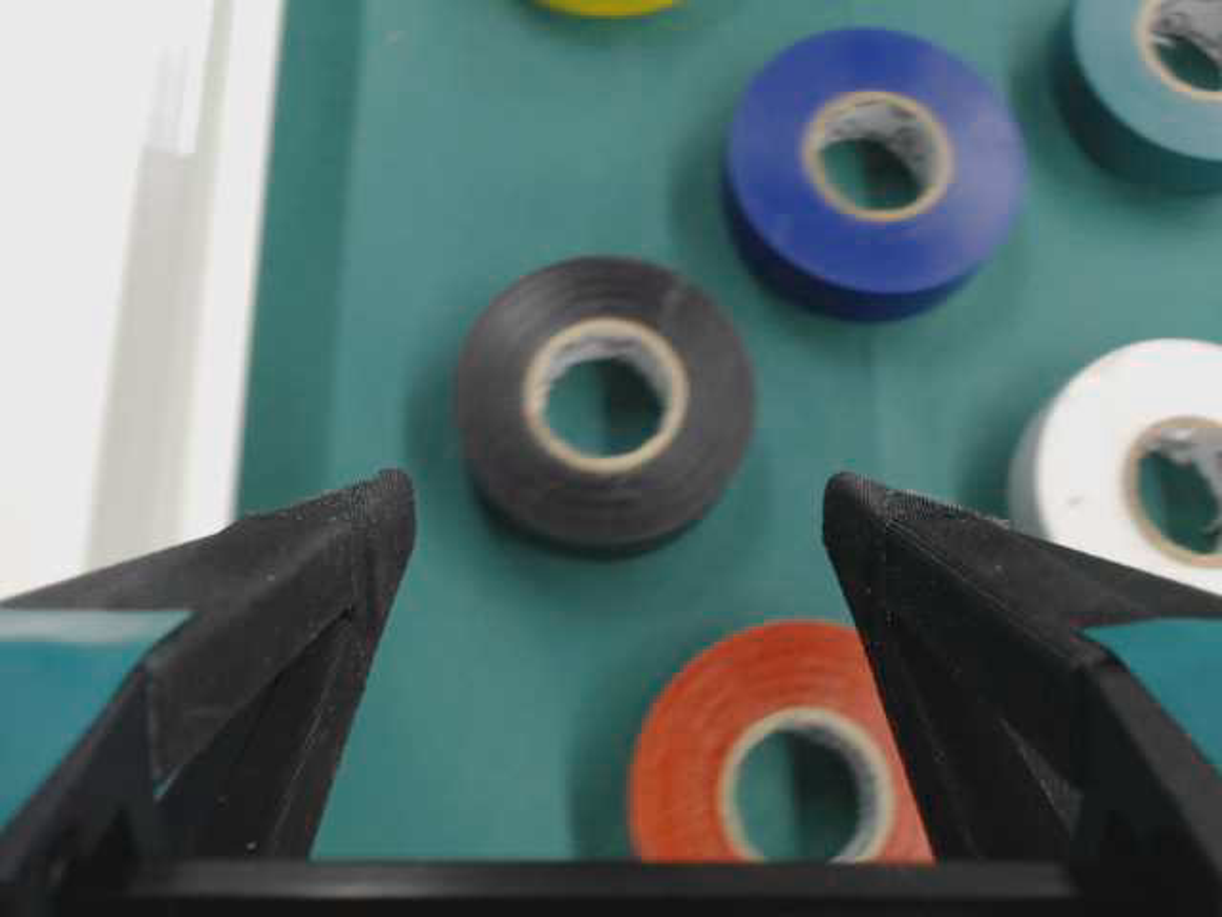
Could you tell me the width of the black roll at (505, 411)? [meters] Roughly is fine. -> 0.07 meters.
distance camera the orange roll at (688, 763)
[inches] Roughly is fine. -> 10 inches.
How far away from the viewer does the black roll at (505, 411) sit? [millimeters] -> 280 millimeters.
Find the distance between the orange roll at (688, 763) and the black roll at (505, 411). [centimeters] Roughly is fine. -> 9 centimeters.
